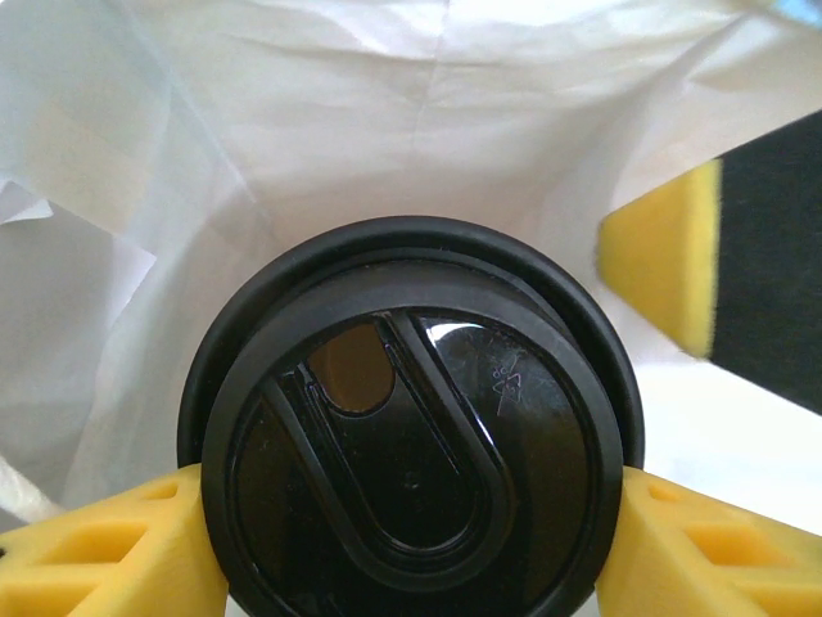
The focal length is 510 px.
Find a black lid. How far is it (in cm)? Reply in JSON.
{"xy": [409, 417], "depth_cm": 8.1}
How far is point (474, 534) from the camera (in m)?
0.082
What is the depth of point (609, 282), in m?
0.121
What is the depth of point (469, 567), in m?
0.080
